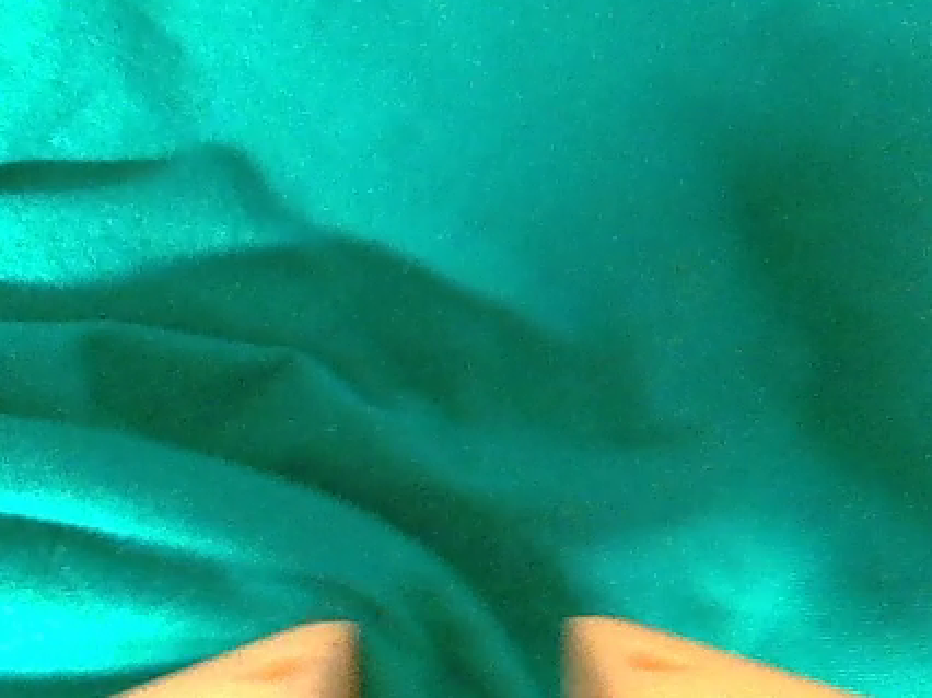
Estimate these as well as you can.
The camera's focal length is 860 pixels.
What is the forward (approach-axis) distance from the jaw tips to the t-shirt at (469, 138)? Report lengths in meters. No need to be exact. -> 0.06m.
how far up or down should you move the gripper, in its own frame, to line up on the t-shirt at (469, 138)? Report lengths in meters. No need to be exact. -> Up by 0.04m.
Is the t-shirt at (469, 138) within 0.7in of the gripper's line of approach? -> No.
